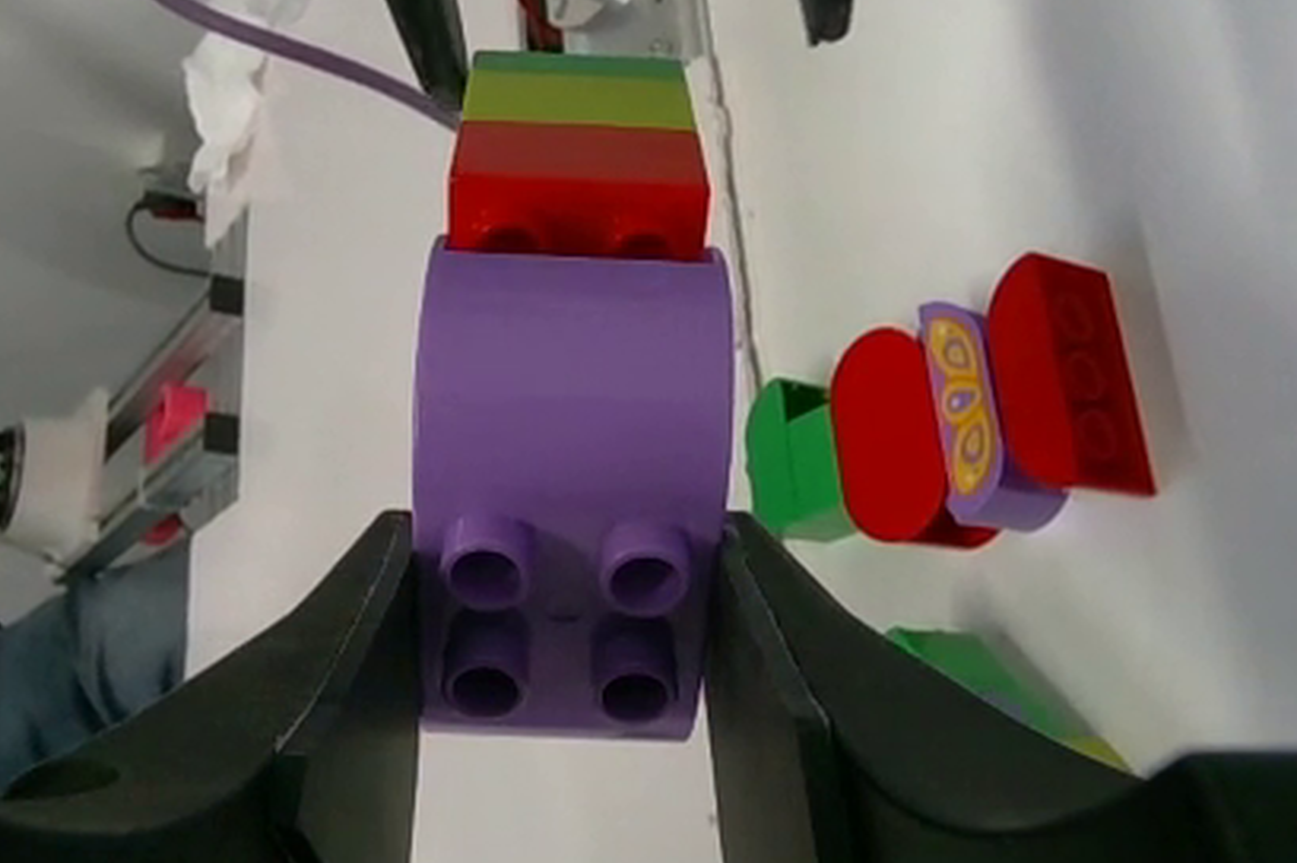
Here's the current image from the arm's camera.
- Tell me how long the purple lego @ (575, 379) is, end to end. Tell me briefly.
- At full length, the purple lego @ (575, 379) measures close to 5.1 centimeters.
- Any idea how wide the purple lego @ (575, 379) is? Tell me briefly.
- The real-world width of the purple lego @ (575, 379) is close to 3.1 centimeters.
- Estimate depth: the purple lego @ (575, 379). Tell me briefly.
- The purple lego @ (575, 379) lies at roughly 12.3 centimeters from the camera.
